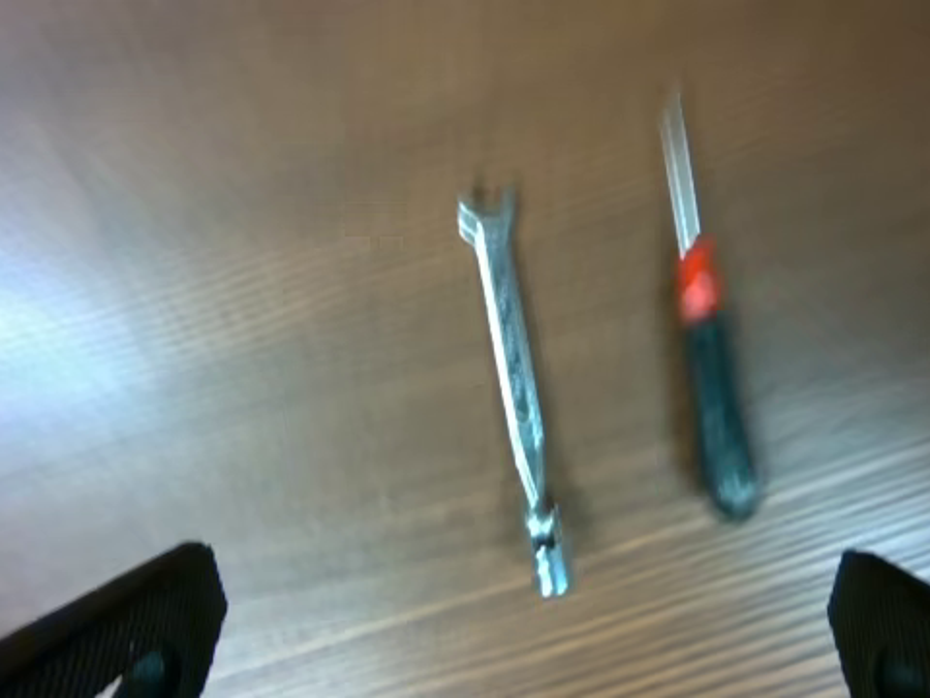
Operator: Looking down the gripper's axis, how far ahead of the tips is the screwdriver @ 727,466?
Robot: I'd say 11.0 centimeters.
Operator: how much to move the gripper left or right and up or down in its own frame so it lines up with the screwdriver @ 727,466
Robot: Go 7.0 centimeters to the right and 5.7 centimeters down.
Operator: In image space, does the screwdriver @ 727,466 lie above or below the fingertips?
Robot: In the picture, the screwdriver @ 727,466 is above the fingertips.
